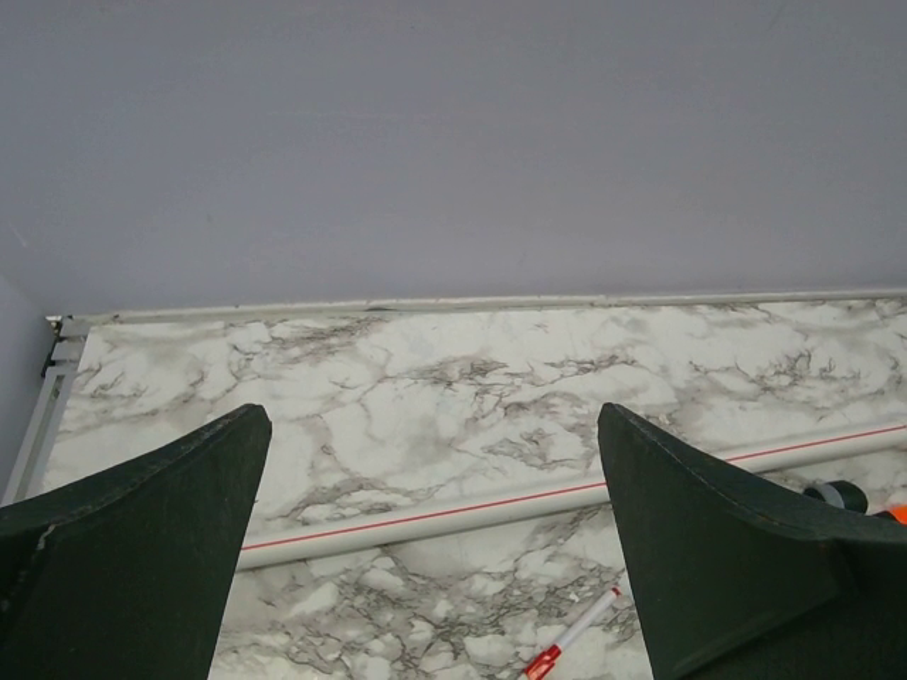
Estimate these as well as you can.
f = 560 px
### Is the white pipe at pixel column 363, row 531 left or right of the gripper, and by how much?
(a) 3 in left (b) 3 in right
(a) 3 in left

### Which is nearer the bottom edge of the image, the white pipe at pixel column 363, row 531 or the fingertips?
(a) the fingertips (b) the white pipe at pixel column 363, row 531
(b) the white pipe at pixel column 363, row 531

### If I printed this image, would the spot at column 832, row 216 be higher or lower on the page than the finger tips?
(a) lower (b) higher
(b) higher

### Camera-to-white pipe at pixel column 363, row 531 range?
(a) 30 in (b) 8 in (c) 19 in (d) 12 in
(c) 19 in

